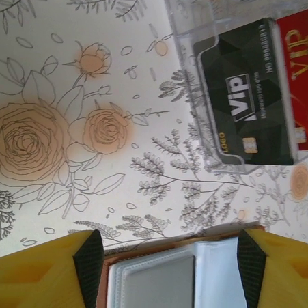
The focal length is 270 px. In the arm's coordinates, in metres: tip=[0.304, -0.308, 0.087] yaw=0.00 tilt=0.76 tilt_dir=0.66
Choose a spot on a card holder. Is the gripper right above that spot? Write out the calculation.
Card holder: at (169, 277)
Where the gripper would land: (94, 204)
Gap right in the picture ≈ 0.044 m
Gap up in the picture ≈ -0.052 m
Picture right, in the arm's axes = (cos(yaw), sin(yaw)) = (cos(0.00), sin(0.00)) = (1.000, 0.000)
Picture up, in the arm's axes = (-sin(yaw), cos(yaw)) = (0.000, 1.000)
Move = gap right × picture right + gap up × picture up = 0.044 × (1.000, 0.000) + (-0.052) × (0.000, 1.000) = (0.044, -0.052) m
Goal = tip + move = (0.304, -0.308) + (0.044, -0.052) = (0.348, -0.360) m
Distance to move = √(0.044² + (-0.052)²) = 0.068 m
Lined up (within 0.02 m)? 0.068 ≥ 0.02, so no
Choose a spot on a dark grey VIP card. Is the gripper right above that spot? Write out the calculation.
Dark grey VIP card: at (244, 96)
Where the gripper would land: (94, 204)
Gap right in the picture ≈ 0.086 m
Gap up in the picture ≈ 0.063 m
Picture right, in the arm's axes = (cos(yaw), sin(yaw)) = (cos(0.00), sin(0.00)) = (1.000, 0.000)
Picture up, in the arm's axes = (-sin(yaw), cos(yaw)) = (0.000, 1.000)
Move = gap right × picture right + gap up × picture up = 0.086 × (1.000, 0.000) + 0.063 × (0.000, 1.000) = (0.086, 0.063) m
Goal = tip + move = (0.304, -0.308) + (0.086, 0.063) = (0.390, -0.245) m
Distance to move = √(0.086² + 0.063²) = 0.107 m
Lined up (within 0.02 m)? 0.107 ≥ 0.02, so no
